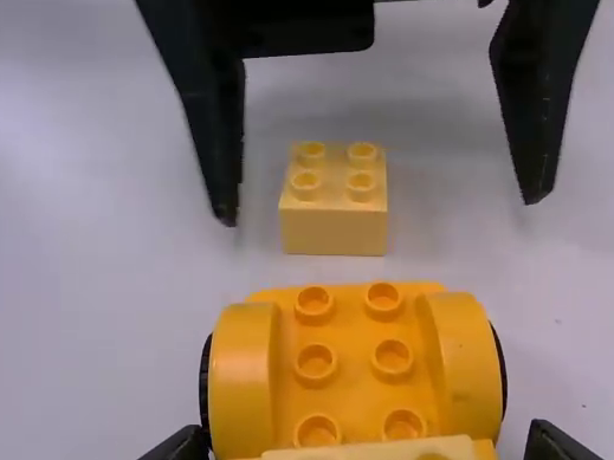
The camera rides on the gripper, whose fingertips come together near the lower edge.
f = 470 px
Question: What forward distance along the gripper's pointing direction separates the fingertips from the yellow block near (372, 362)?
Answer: 1.0 cm along the approach axis.

